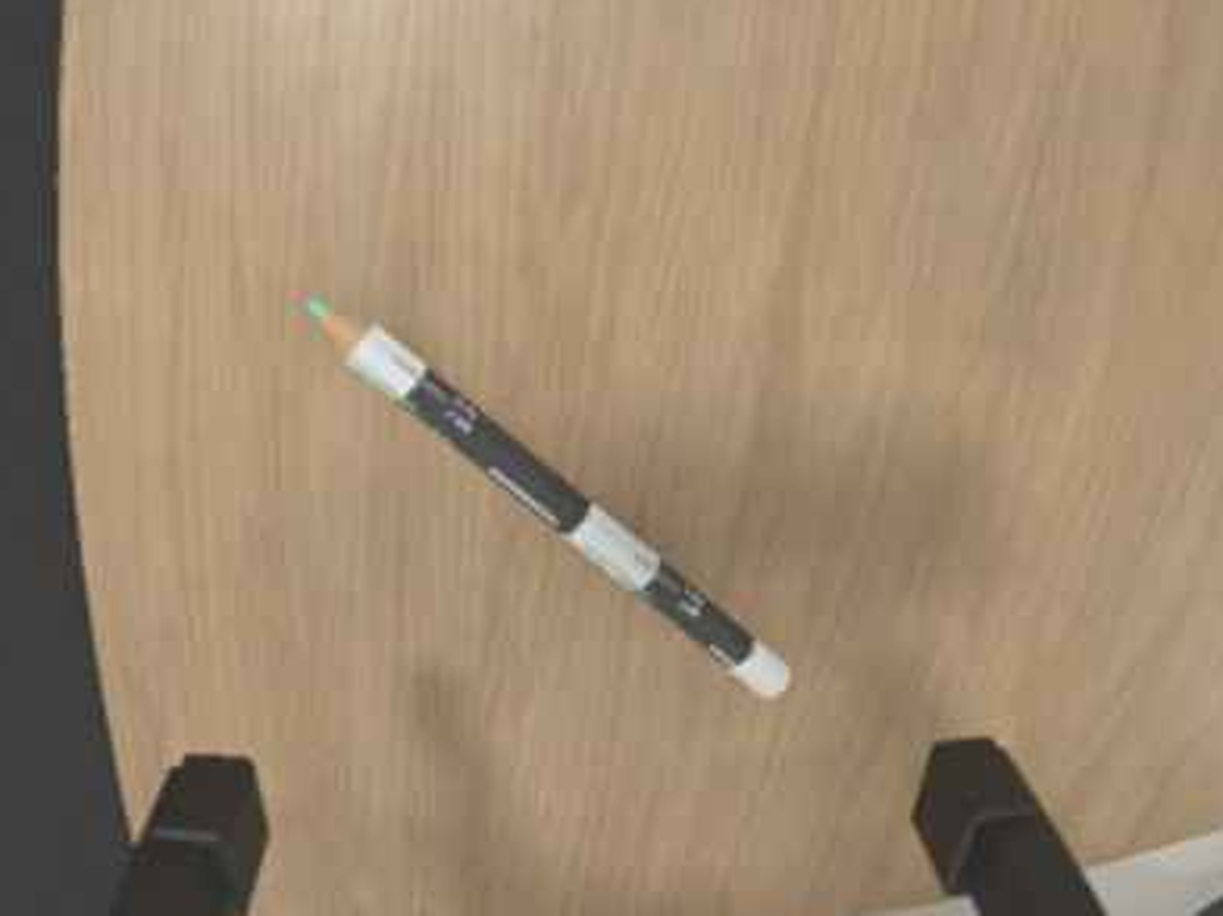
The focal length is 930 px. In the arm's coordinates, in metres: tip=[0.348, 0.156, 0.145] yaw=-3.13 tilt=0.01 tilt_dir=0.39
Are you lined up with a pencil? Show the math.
Pencil: at (552, 498)
Spot straight below the gripper: (571, 509)
Error right in the image ≈ -0.004 m
Error up in the image ≈ 0.002 m
Image right, in the arm's axes = (cos(yaw), sin(yaw)) = (cos(-3.13), sin(-3.13)) = (-1.000, -0.012)
Image up, in the arm's axes = (-sin(yaw), cos(yaw)) = (0.012, -1.000)
Move = error right * image right + error up * image up = -0.004 * (-1.000, -0.012) + 0.002 * (0.012, -1.000) = (0.004, -0.002) m
Goal = tip + move = (0.348, 0.156) + (0.004, -0.002) = (0.352, 0.154) m
Length of the move = sqrt(0.004^2 + (-0.002)^2) = 0.004 m
Lined up (within 0.02 m)? 0.004 < 0.02, so yes
